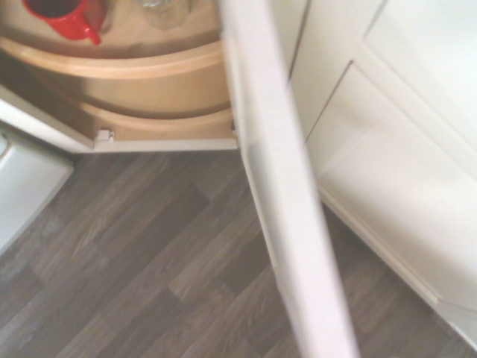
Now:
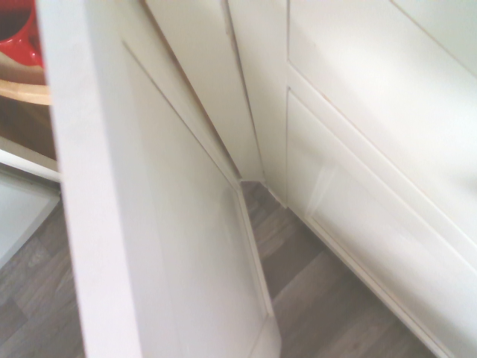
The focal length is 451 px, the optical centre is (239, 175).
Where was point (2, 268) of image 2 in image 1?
[16, 238]
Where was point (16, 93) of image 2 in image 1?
[65, 66]
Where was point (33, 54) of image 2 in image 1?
[86, 29]
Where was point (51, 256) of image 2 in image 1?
[64, 225]
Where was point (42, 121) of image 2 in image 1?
[61, 95]
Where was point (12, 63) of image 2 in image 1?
[56, 38]
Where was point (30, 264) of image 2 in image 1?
[45, 232]
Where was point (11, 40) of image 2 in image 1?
[66, 17]
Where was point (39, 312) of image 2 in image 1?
[55, 278]
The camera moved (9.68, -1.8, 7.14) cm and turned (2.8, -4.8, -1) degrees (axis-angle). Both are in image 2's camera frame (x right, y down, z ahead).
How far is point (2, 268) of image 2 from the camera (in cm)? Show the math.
Match in image 1: (16, 238)
Lens distortion: small
Without the rotation = (16, 238) rotated by (-2.8, 4.8, 1) degrees = (59, 254)
Shift in x = 59 − 2 = 57 px
Pixels from centre = 59 − 239 = -180 px
Depth = (focal length × move right − pixels from centre × move ahead) ÷ shift = (451 × 9.68 − (-180) × 7.14) ÷ 57 = (4365.68 − (-1285.2)) ÷ 57 = 5650.88 ÷ 57 = 99.1 cm
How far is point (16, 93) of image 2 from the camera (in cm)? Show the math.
Match in image 1: (65, 66)
Lens distortion: small
Without the rotation = (65, 66) rotated by (-2.8, 4.8, 1) degrees = (110, 89)
Shift in x = 110 − 16 = 94 px
Pixels from centre = 110 − 239 = -129 px
Depth = (focal length × move right − pixels from centre × move ahead) ÷ shift = (451 × 9.68 − (-129) × 7.14) ÷ 94 = (4365.68 − (-921.06)) ÷ 94 = 5286.74 ÷ 94 = 56.2 cm
